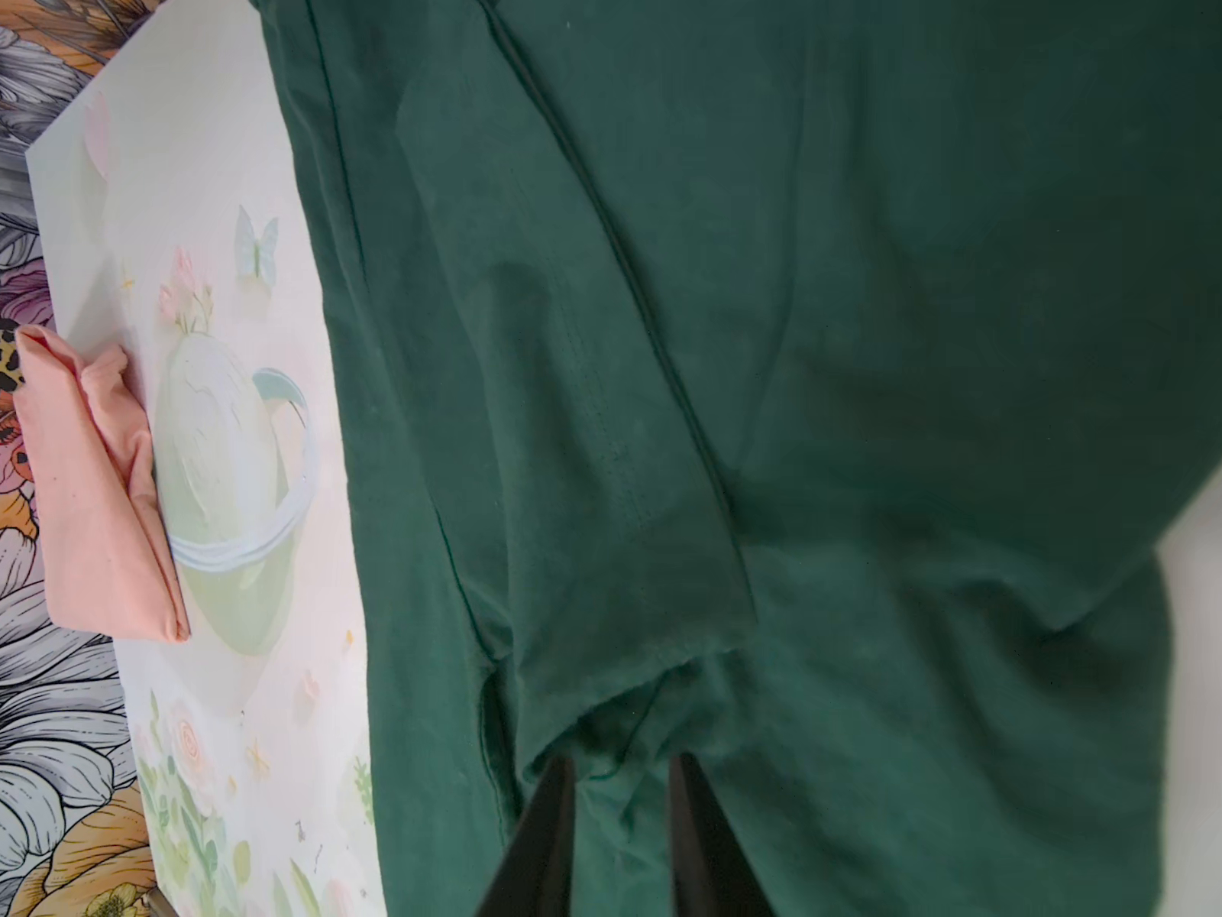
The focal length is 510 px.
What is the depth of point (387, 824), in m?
0.249
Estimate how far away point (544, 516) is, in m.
0.145
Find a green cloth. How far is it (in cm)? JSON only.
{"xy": [851, 317], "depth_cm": 11.5}
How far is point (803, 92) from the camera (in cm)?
11.2
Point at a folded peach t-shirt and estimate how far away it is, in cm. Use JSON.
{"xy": [99, 491], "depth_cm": 37.9}
